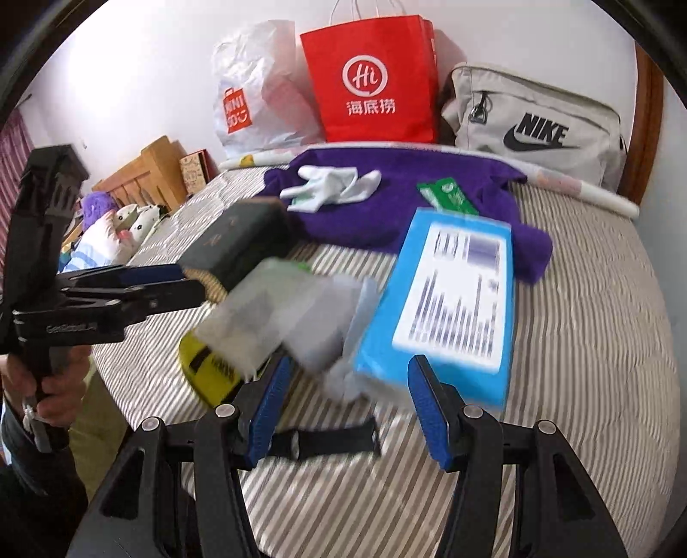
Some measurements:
Distance from the black strap near (330, 442) to the purple cloth near (386, 201)? Reply in plain English.
Answer: That's roughly 28.6 centimeters.
Is point (385, 296) more in the foreground than the translucent bag near (283, 313)?
Answer: yes
Compute the norm of the vector from point (438, 470) to point (385, 296). Reply in plain English.
Answer: Estimated: 12.6 centimeters.
What distance is point (326, 282) from the camera at? Reply in plain English.
Answer: About 21.9 centimeters from the camera.
Compute the norm of the vector from the blue box near (446, 301) to the translucent bag near (283, 313). Reply in plain English.
Answer: Looks like 12.2 centimeters.
Hey, which is nearer the camera, the black strap near (330, 442) or the purple cloth near (386, 201)? Reply in plain English.
Answer: That would be the black strap.
How much distance separates the camera from the blue box near (446, 301)? Reply in plain English.
Answer: Somewhere near 15.5 centimeters.
How much distance separates the camera from point (481, 358)? Reply in plain English.
Answer: The camera is 12.8 centimeters from point (481, 358).
